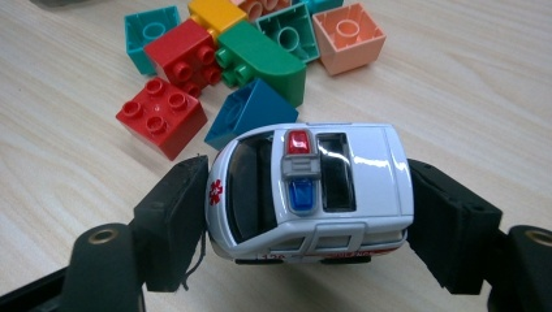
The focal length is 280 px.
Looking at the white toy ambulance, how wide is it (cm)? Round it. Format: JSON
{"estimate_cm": 4}
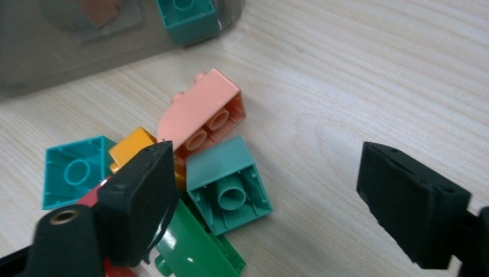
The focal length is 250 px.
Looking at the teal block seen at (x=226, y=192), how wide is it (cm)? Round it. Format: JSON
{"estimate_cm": 3}
